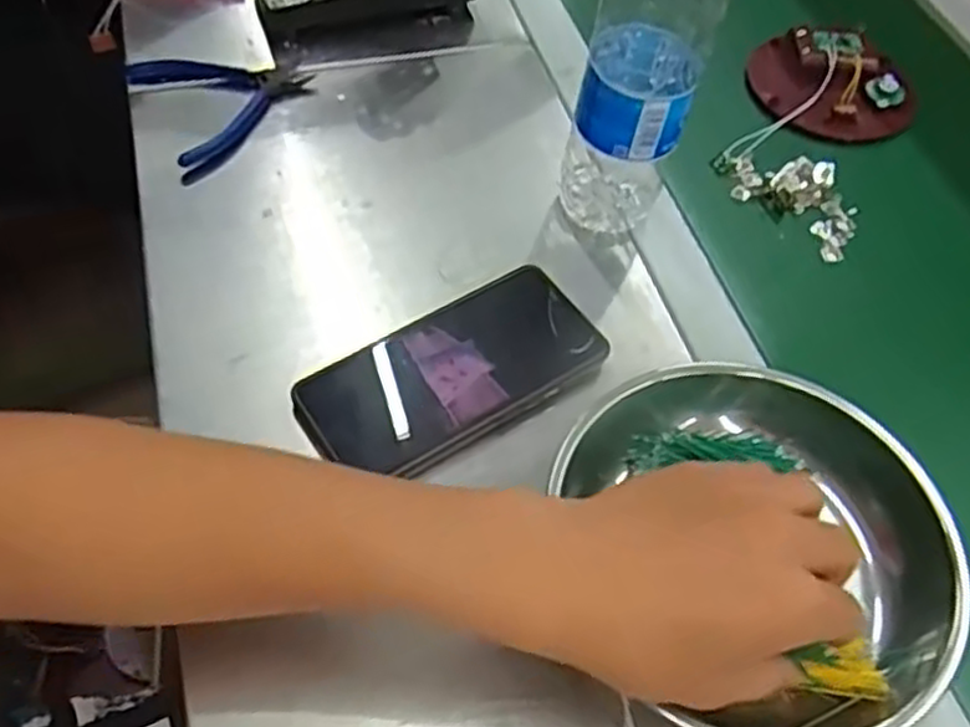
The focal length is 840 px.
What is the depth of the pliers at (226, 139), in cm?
58.4
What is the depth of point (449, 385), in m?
0.454
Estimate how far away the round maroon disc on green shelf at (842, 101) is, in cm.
61.5
